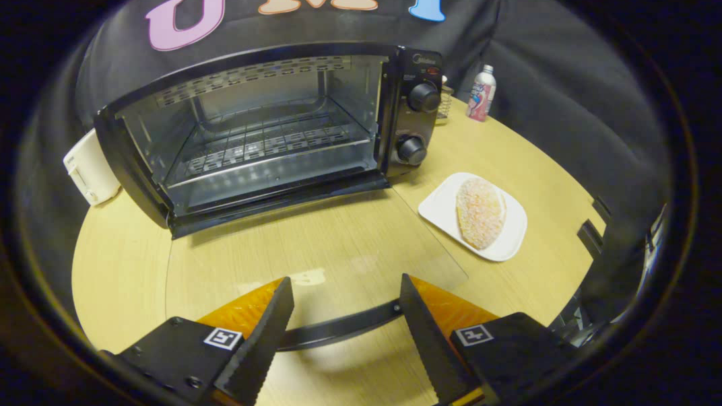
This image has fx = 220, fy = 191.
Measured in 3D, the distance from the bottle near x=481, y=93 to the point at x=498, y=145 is 178 millimetres.
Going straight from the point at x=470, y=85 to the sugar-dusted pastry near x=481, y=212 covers 891 millimetres.
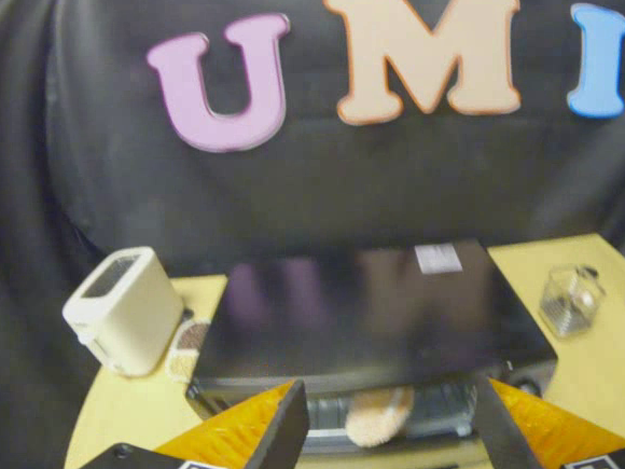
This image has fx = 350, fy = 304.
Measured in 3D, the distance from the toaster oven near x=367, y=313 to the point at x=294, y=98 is 475 millimetres.
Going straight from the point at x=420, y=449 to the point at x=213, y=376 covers 273 millimetres.
